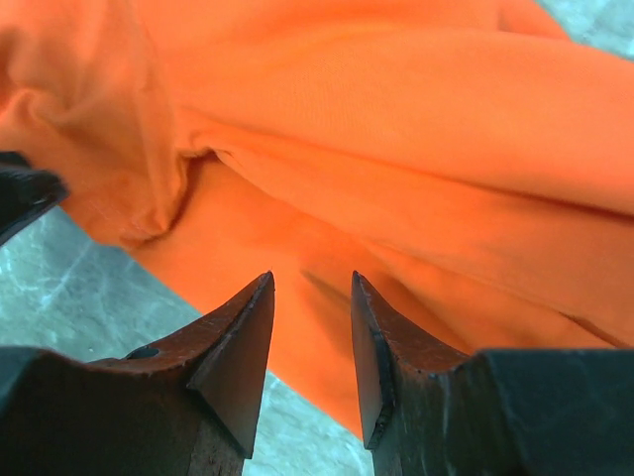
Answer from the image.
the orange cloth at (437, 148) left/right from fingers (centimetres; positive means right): +4.1
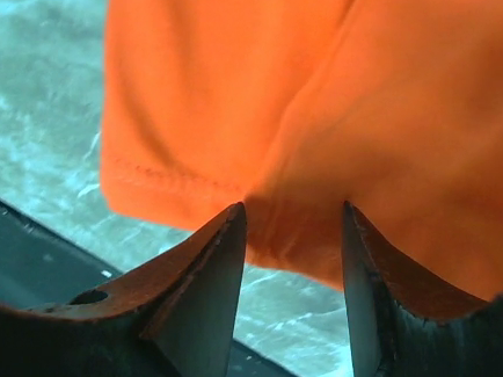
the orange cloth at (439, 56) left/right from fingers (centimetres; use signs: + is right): +4.1
